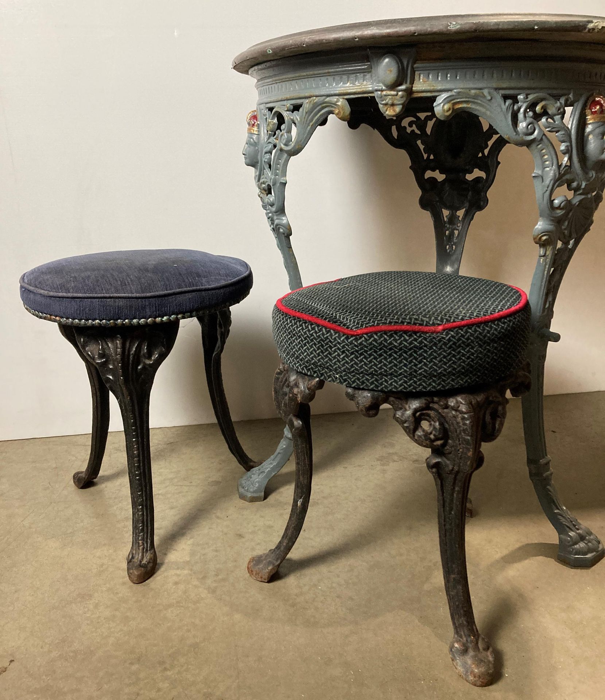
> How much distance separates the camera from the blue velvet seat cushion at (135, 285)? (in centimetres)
132.1 centimetres
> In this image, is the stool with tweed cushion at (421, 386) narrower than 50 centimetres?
yes
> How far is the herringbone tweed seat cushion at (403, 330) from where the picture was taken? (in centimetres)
112.4 centimetres
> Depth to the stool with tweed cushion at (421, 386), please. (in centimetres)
114.0 centimetres
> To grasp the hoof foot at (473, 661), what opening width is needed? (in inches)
2.1 inches
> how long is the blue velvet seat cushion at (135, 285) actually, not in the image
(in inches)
12.9 inches
